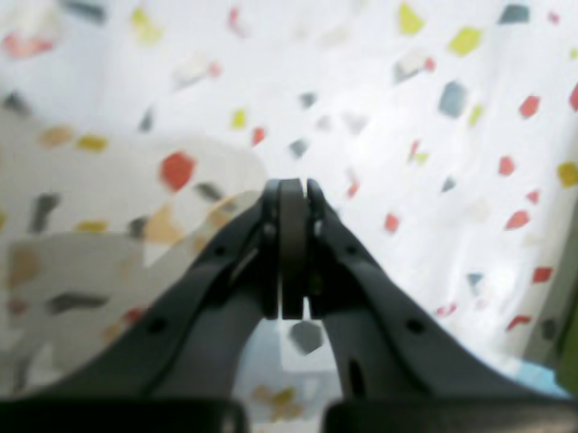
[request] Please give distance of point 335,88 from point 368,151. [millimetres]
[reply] 28 mm
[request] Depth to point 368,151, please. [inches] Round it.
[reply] 5 in
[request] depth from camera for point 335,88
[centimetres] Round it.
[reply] 13 cm
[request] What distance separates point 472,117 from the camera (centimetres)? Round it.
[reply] 13 cm
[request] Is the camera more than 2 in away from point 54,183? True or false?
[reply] true
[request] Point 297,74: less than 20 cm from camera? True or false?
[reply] true
